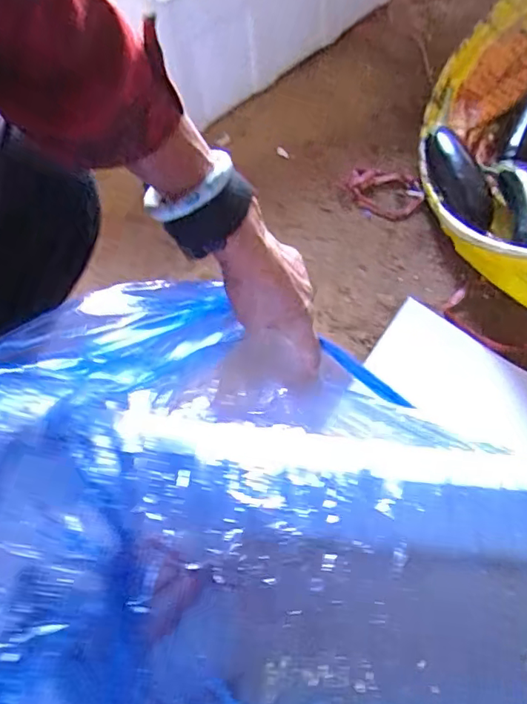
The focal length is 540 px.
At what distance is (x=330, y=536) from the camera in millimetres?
259

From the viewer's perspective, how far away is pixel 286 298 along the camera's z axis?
425mm

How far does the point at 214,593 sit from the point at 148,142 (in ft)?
0.808

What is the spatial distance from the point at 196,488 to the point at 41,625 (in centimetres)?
8.6

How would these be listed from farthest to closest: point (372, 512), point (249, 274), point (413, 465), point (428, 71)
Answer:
point (428, 71) → point (249, 274) → point (413, 465) → point (372, 512)

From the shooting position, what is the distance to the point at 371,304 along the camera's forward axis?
747 millimetres

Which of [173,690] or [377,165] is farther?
[377,165]

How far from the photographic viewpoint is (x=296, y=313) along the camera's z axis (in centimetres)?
43.4

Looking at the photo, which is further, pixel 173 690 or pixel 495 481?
pixel 495 481

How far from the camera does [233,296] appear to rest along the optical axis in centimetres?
42.5

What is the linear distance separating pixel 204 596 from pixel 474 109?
0.953 metres

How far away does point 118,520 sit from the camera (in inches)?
10.20

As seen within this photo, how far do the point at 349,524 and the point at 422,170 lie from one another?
0.735 metres

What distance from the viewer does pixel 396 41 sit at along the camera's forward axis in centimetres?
103.4

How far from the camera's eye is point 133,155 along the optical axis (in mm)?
330

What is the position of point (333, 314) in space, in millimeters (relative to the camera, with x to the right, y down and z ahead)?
(96, -51, 739)

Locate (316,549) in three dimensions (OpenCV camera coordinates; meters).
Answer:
(0.026, 0.094, 0.253)

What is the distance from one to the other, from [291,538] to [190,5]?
0.934 meters

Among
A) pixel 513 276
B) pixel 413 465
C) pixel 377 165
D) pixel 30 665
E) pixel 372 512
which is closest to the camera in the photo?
pixel 30 665

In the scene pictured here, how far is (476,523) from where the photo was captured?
279 mm

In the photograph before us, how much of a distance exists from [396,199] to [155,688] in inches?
30.75

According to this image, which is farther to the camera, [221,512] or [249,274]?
[249,274]

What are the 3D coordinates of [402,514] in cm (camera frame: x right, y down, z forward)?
(7.2, 8.5, 27.4)
